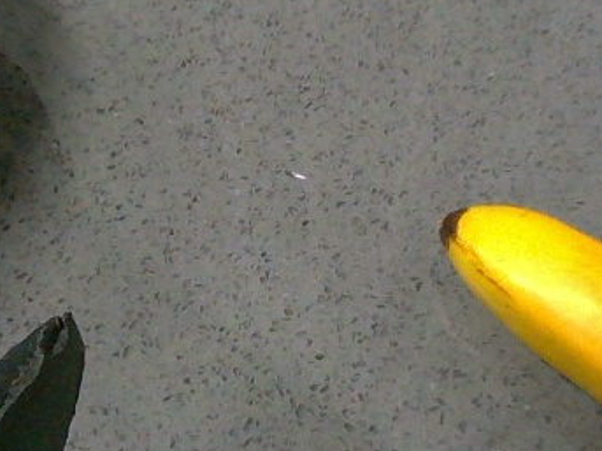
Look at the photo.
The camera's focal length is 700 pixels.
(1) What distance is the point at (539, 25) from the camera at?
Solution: roughly 27.7 cm
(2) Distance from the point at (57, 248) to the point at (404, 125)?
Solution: roughly 13.0 cm
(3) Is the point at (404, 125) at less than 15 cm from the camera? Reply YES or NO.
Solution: NO
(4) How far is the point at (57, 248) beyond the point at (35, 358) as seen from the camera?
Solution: roughly 14.8 cm
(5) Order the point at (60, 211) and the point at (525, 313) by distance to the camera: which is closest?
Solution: the point at (525, 313)
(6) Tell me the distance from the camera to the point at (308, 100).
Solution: roughly 26.1 cm
